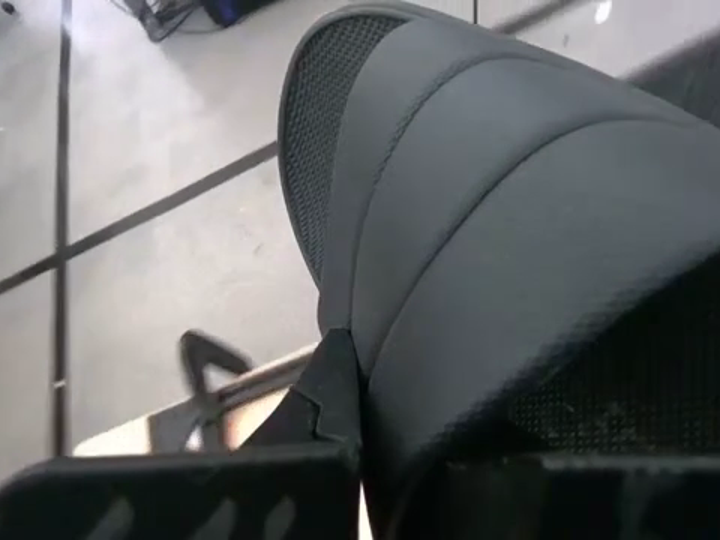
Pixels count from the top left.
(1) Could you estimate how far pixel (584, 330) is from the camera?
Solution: about 6.1cm
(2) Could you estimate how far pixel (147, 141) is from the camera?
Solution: about 205.8cm
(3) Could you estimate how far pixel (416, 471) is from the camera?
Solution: about 6.9cm
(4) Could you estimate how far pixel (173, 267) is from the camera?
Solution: about 170.8cm
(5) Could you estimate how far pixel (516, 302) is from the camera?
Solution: about 6.8cm
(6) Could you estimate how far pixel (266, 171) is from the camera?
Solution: about 176.3cm
